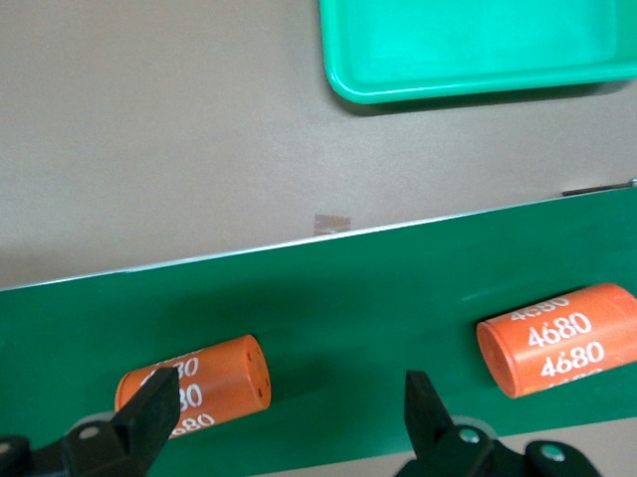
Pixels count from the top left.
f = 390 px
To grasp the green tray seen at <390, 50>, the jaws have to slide right.
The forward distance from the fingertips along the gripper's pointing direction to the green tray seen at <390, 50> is 0.164 m.
